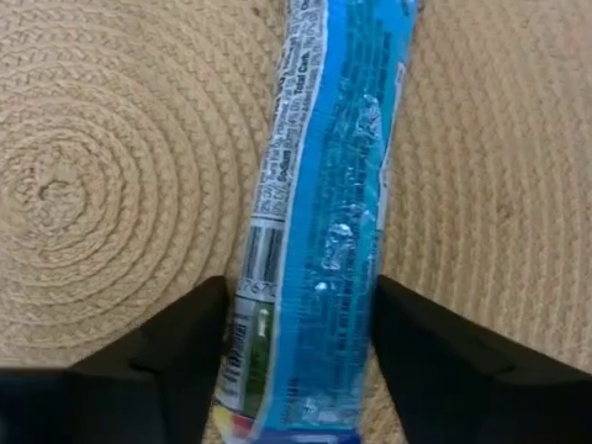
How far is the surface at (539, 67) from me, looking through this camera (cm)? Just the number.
12.0
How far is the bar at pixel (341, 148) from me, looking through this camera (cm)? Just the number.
9.2
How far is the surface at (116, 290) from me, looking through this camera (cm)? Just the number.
10.0
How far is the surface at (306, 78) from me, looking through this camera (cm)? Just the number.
9.3
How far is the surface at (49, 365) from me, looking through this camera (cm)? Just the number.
9.6
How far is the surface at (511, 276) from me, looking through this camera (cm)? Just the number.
11.4
